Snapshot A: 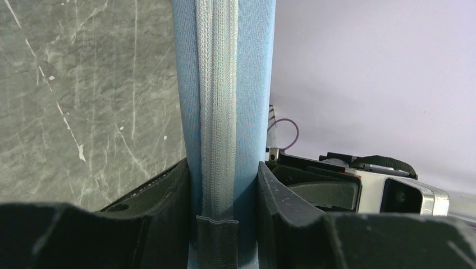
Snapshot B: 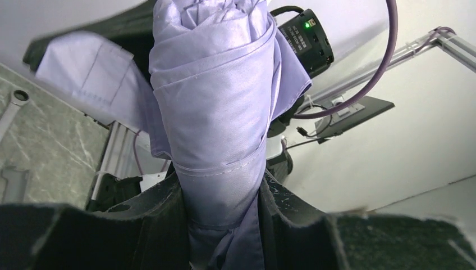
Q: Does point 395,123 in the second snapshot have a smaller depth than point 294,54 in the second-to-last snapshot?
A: No
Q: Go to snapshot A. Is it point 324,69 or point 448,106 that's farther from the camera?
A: Point 324,69
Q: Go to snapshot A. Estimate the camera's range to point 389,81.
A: Approximately 651 mm
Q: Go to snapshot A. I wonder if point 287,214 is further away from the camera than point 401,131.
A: No
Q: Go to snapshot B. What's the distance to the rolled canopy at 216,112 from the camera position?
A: Approximately 80 mm
